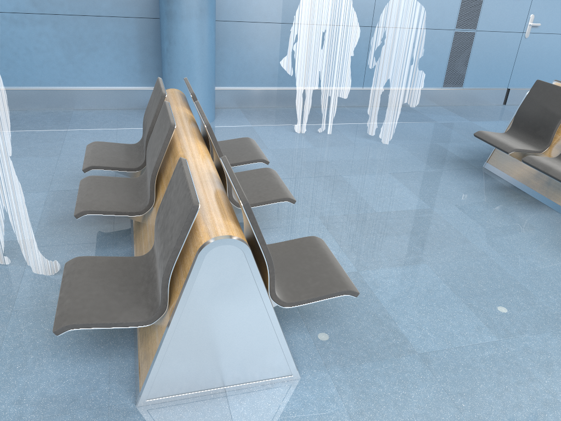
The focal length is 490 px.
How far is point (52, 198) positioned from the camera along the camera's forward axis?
3.68 m

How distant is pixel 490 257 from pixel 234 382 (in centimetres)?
208

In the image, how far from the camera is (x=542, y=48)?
7.10 meters

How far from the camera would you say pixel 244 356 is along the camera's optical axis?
209 centimetres

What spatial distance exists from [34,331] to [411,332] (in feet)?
6.31

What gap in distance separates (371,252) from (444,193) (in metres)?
1.35

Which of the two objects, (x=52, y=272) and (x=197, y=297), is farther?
(x=52, y=272)

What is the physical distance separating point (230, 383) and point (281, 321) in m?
0.54

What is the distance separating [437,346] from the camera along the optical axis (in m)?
2.51

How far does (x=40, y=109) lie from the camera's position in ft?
18.3

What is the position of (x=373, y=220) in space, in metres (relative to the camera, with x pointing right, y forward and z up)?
(0.71, 3.71, -0.07)

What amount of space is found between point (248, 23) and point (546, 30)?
4.38 meters

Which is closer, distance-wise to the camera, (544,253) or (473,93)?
(544,253)

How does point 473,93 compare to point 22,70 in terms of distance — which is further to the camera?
point 473,93

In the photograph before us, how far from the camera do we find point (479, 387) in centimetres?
228

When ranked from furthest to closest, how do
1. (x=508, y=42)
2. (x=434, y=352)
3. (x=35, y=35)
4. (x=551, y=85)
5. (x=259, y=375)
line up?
1. (x=508, y=42)
2. (x=35, y=35)
3. (x=551, y=85)
4. (x=434, y=352)
5. (x=259, y=375)

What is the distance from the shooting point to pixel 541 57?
718cm

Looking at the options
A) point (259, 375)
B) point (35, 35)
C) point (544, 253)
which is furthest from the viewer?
point (35, 35)

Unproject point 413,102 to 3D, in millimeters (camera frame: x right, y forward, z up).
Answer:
(1384, 5042, 1123)

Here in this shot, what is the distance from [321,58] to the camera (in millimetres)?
5121

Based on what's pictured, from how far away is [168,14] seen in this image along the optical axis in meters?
4.96

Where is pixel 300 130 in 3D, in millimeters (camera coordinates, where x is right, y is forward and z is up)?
(225, 5465, 897)

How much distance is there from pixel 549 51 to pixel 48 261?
24.2 feet
